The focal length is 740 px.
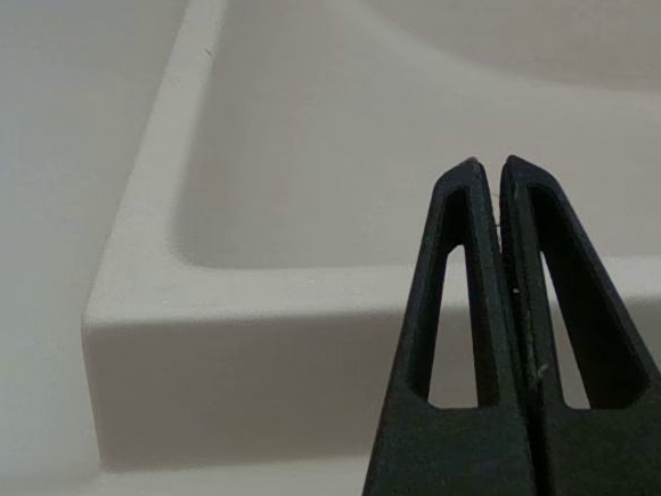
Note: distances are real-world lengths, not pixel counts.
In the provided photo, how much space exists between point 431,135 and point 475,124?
1.37 inches

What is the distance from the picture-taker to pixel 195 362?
0.576ft

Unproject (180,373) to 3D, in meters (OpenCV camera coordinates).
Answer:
(-0.034, 0.029, 0.178)

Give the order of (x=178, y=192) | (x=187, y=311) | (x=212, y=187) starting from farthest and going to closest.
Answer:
(x=212, y=187) > (x=178, y=192) > (x=187, y=311)

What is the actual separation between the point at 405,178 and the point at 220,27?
13.1 cm

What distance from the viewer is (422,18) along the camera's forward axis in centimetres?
44.1

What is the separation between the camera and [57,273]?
0.264m

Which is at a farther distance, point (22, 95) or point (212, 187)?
point (22, 95)

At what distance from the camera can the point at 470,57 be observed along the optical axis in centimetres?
45.1

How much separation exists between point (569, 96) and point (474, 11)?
3.21 inches

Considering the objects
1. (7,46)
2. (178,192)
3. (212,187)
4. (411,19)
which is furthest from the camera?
(411,19)

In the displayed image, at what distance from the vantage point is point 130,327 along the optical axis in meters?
0.167

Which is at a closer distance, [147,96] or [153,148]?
[153,148]

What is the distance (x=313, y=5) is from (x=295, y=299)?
29.2 cm

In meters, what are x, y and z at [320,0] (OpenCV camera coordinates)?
(-0.004, -0.143, 0.426)

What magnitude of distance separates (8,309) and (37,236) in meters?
0.035

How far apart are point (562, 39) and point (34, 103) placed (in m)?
0.302

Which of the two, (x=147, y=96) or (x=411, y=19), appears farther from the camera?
(x=411, y=19)

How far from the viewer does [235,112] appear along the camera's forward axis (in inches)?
10.36

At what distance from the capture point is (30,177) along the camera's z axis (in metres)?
0.304

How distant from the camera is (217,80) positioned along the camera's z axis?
24.1cm

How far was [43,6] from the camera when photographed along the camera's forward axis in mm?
418

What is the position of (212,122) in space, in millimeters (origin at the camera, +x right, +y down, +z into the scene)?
(-35, -38, 228)
